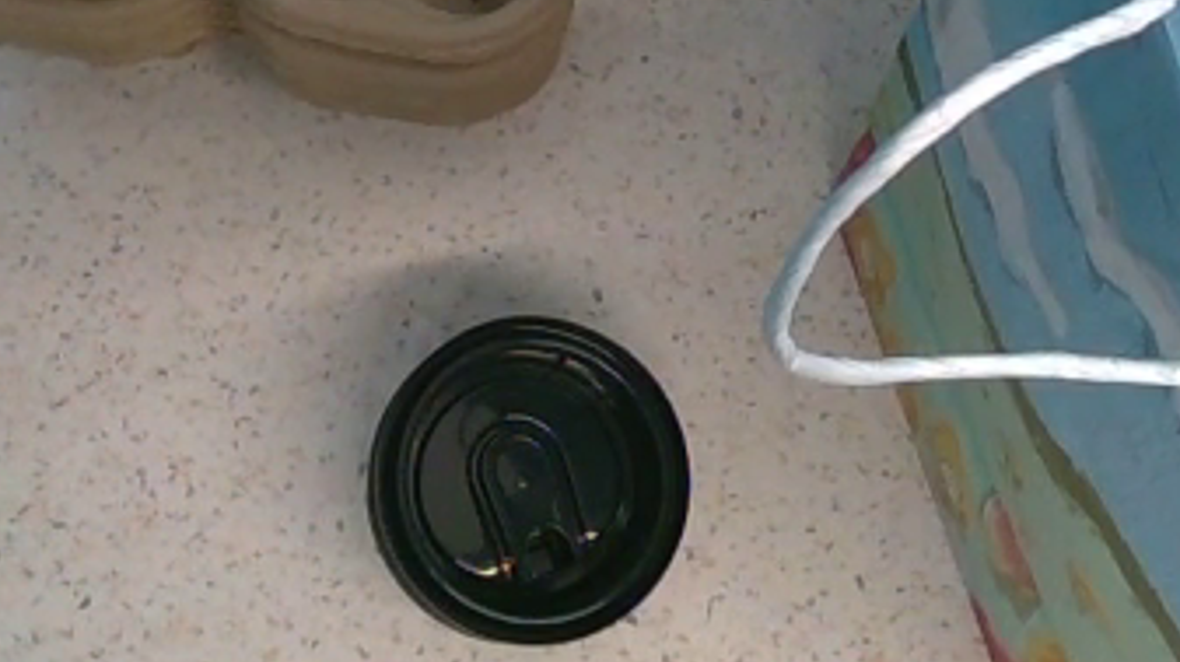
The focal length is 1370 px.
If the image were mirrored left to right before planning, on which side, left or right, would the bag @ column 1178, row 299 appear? left
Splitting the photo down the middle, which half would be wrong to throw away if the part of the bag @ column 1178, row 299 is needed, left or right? right
